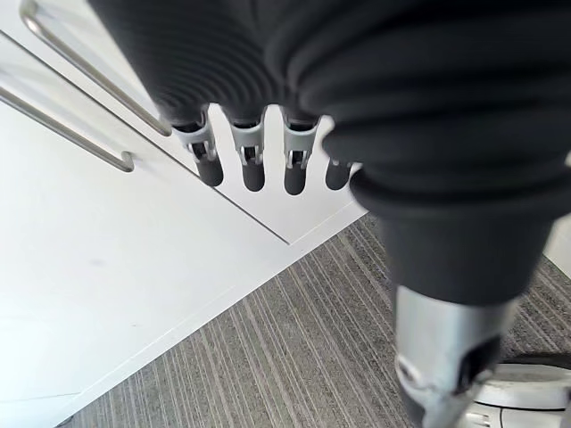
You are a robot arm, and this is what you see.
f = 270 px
Which is the closer of the two, the surface at (353, 49) or the surface at (155, 289)?
A) the surface at (155, 289) B) the surface at (353, 49)
Answer: B
How far do you reckon the surface at (339, 293) is from the surface at (155, 289)?
A) 27 cm B) 11 cm C) 18 cm D) 43 cm
Answer: D
How far does the camera sit from the surface at (338, 292)?
A) 42 cm B) 68 cm
Answer: B
What depth would a depth sensor at the camera report for the surface at (339, 293)?
A) 67 cm B) 43 cm C) 105 cm
Answer: A
How far does the surface at (252, 136) lie from the point of view of this shot?
A) 12 cm B) 26 cm
Answer: A
Check which of the surface at (81, 319) and the surface at (271, 371) is farther from the camera.
A) the surface at (81, 319) B) the surface at (271, 371)
Answer: B
